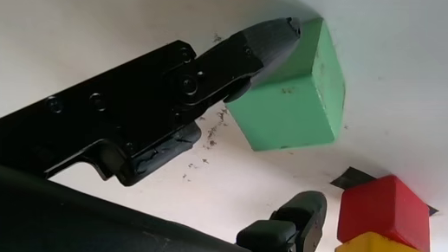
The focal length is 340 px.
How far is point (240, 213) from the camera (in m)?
0.364
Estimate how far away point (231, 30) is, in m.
0.194
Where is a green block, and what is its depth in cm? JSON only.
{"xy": [293, 92], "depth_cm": 15.3}
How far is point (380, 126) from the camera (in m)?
0.220
